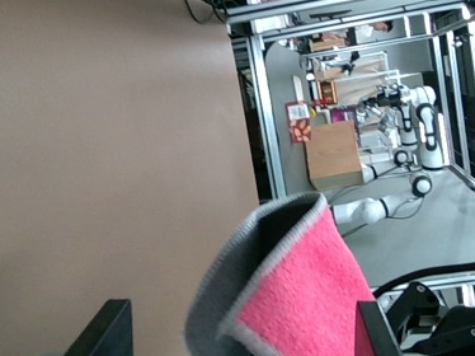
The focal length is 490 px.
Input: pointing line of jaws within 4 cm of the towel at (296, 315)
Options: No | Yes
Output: Yes
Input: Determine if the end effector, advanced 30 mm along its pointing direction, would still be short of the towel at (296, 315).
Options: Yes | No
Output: No
